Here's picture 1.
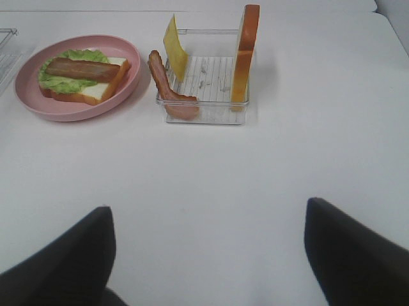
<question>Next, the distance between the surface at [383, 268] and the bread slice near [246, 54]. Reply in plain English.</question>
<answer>Around 37.5 cm, point to point.</answer>
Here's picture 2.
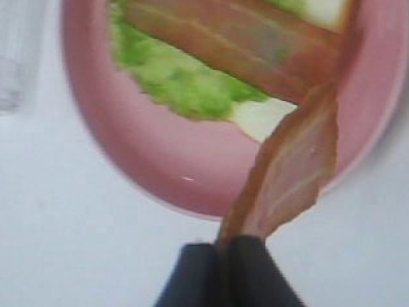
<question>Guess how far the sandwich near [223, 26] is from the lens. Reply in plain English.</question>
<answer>Looks like 33.9 cm.</answer>
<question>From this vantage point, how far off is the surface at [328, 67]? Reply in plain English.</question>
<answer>The camera is 31.9 cm from the surface at [328, 67].</answer>
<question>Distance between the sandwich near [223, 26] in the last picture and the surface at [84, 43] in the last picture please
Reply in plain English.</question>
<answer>roughly 9.7 cm</answer>
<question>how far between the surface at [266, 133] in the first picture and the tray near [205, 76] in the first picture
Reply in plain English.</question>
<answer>Straight line: 16.3 cm.</answer>
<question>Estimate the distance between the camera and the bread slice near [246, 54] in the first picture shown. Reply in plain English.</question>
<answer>Roughly 41.9 cm from the viewpoint.</answer>
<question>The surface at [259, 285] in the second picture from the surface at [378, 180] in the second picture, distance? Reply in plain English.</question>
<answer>Somewhere around 26.2 cm.</answer>
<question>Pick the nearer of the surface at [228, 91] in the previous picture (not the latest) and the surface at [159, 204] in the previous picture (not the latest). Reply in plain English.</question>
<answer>I'd say the surface at [159, 204] in the previous picture (not the latest).</answer>
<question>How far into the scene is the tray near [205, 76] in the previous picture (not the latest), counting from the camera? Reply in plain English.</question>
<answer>That's 55.4 cm.</answer>
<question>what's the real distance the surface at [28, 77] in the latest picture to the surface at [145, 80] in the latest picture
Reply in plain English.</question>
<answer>It comes to 11.0 cm.</answer>
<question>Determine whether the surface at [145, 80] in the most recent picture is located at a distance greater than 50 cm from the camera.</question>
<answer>No</answer>
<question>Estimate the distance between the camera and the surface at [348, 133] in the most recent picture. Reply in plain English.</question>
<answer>33.8 cm from the camera.</answer>
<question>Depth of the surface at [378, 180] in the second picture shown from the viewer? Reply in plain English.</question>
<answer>34.7 cm, roughly.</answer>
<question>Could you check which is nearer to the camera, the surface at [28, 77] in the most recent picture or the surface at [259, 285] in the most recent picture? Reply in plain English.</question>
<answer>The surface at [259, 285] in the most recent picture, it seems.</answer>
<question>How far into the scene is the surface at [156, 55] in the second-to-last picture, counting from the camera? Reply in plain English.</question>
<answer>That's 44.7 cm.</answer>
